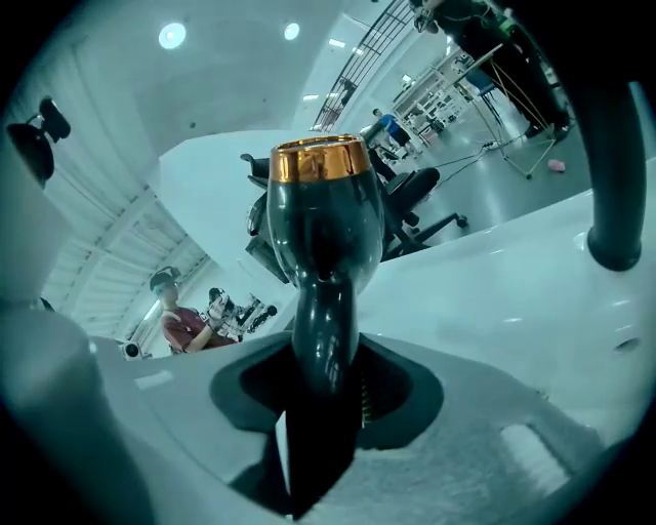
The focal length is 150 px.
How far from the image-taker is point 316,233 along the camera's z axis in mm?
72

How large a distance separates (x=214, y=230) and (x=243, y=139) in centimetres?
215.2

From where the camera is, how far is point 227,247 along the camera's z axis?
128.3cm

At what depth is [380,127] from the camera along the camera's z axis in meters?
0.405

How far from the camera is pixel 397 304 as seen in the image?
0.184 meters

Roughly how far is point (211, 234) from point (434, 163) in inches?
120.42

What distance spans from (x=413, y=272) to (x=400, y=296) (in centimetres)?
3.8

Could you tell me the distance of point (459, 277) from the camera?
128 mm

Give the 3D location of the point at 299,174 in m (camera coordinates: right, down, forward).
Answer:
(-0.014, -0.040, 0.070)

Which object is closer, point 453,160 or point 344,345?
point 344,345

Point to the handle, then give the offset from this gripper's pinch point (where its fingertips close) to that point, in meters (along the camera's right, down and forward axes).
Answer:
[323, 337], offset (0.004, -0.011, -0.032)

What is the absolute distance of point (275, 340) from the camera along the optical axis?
77 millimetres

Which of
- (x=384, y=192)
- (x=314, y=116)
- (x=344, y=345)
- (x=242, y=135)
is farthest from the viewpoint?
(x=314, y=116)

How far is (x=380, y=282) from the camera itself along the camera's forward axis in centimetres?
23.9

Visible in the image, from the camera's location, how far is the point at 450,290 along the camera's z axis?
5.12 inches

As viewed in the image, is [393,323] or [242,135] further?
[242,135]

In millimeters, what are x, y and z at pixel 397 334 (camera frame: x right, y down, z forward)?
(76, 87, 154)

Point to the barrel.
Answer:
(325, 204)

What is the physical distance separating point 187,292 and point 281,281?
3.588 m
